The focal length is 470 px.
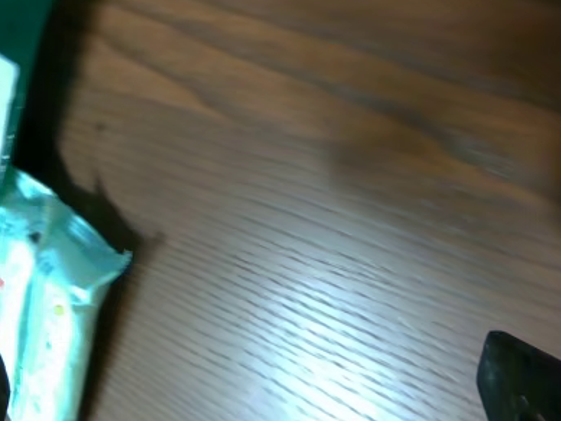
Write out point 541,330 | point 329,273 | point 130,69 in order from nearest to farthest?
point 541,330
point 329,273
point 130,69

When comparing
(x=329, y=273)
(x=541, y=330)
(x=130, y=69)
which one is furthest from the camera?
(x=130, y=69)

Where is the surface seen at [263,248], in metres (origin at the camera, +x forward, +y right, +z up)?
(0.165, -0.006, -0.013)

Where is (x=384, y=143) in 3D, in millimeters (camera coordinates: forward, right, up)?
(143, 30, 20)

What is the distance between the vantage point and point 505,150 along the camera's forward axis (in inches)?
5.15

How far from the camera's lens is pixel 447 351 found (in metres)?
0.14

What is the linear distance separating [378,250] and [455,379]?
0.04 metres

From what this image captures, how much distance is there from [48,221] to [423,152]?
14.2 cm

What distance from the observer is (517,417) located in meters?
0.09

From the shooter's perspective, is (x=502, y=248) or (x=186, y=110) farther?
(x=186, y=110)

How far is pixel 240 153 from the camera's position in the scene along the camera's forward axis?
0.535 ft

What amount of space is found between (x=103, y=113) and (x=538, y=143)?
15.3 cm

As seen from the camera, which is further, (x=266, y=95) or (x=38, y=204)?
(x=38, y=204)

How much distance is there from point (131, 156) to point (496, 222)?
5.15 inches

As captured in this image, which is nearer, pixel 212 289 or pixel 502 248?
pixel 502 248

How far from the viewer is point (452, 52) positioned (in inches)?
5.23

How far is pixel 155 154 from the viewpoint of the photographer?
0.586ft

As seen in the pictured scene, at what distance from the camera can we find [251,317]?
17.0 centimetres

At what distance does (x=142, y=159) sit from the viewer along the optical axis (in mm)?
181

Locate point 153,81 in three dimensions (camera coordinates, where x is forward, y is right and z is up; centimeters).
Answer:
(17.5, -4.9, 4.9)

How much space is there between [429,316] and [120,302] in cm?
12.5

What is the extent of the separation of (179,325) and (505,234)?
12.0cm

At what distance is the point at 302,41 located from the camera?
149mm
